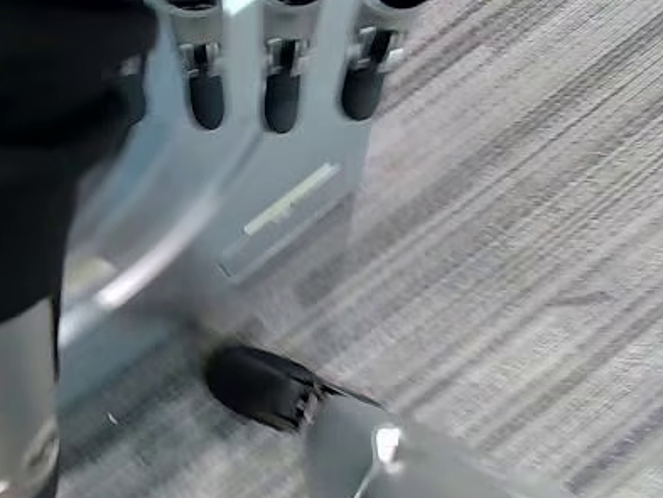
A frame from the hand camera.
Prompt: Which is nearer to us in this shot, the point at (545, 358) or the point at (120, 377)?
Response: the point at (120, 377)

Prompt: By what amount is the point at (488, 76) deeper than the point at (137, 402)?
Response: 9.6 centimeters

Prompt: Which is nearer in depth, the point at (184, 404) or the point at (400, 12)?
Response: the point at (400, 12)

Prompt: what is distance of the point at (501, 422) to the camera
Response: 55.2 centimeters

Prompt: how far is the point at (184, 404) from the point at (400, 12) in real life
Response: 48.5 centimeters

